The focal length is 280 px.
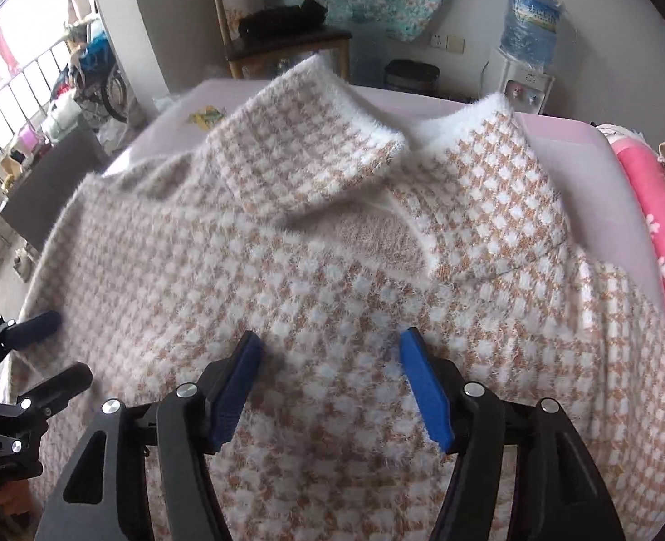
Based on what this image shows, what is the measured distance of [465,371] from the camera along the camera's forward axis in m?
0.101

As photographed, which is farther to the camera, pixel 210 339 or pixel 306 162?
pixel 306 162

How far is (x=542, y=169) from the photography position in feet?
0.407

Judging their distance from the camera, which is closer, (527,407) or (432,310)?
(527,407)

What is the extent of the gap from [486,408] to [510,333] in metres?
0.053

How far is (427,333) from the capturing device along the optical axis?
11.3 centimetres

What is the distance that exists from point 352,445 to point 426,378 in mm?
39

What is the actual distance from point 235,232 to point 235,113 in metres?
0.105

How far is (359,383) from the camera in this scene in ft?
0.343

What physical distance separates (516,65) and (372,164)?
4.074 ft

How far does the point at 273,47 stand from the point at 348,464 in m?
0.927

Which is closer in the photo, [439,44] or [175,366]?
[175,366]

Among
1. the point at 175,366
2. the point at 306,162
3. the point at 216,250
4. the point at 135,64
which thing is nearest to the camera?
the point at 175,366

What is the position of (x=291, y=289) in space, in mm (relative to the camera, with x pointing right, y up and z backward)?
(-18, -9, -124)

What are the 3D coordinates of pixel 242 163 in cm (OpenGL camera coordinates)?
(-6.1, 7.2, -17.2)

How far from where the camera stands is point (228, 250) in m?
0.137

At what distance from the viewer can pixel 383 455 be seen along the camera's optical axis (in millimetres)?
89

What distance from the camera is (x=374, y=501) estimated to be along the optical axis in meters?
0.081

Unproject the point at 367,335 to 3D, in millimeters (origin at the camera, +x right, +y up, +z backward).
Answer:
(15, -27, -115)

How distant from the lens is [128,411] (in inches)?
2.48

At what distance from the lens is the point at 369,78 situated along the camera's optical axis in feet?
3.741

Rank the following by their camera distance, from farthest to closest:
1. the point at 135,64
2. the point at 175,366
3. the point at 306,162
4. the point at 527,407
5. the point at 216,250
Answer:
1. the point at 135,64
2. the point at 306,162
3. the point at 216,250
4. the point at 175,366
5. the point at 527,407

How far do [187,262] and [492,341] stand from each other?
157mm
